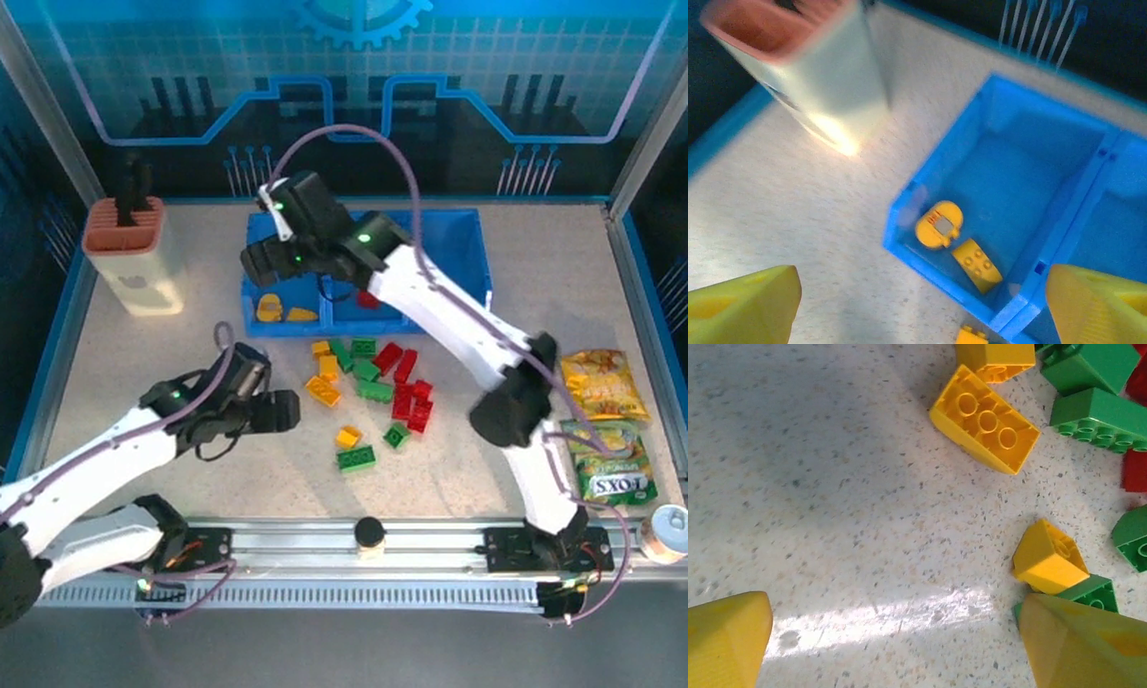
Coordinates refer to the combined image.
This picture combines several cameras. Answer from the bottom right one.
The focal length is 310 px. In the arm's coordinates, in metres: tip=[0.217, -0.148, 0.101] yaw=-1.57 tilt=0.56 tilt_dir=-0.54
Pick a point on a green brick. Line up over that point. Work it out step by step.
Green brick: pixel (1092, 592)
Where the gripper would land: (848, 555)
Gap right in the picture ≈ 0.158 m
Gap up in the picture ≈ -0.029 m
Picture right, in the arm's axes = (cos(yaw), sin(yaw)) = (cos(-1.57), sin(-1.57)) = (0.001, -1.000)
Picture up, in the arm's axes = (-sin(yaw), cos(yaw)) = (1.000, 0.001)
Move = gap right × picture right + gap up × picture up = 0.158 × (0.001, -1.000) + (-0.029) × (1.000, 0.001) = (-0.029, -0.158) m
New position = tip + move = (0.217, -0.148) + (-0.029, -0.158) = (0.188, -0.306) m
Distance to move = √((-0.029)² + (-0.158)²) = 0.161 m
Lined up to begin with (within 0.02 m)? 0.161 ≥ 0.02, so no
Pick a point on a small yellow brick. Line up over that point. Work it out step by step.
Small yellow brick: pixel (1049, 558)
Where the gripper would land: (848, 555)
Gap right in the picture ≈ 0.114 m
Gap up in the picture ≈ -0.003 m
Picture right, in the arm's axes = (cos(yaw), sin(yaw)) = (cos(-1.57), sin(-1.57)) = (0.001, -1.000)
Picture up, in the arm's axes = (-sin(yaw), cos(yaw)) = (1.000, 0.001)
Move = gap right × picture right + gap up × picture up = 0.114 × (0.001, -1.000) + (-0.003) × (1.000, 0.001) = (-0.003, -0.114) m
New position = tip + move = (0.217, -0.148) + (-0.003, -0.114) = (0.214, -0.262) m
Distance to move = √((-0.003)² + (-0.114)²) = 0.114 m
Lined up to begin with (within 0.02 m)? 0.114 ≥ 0.02, so no
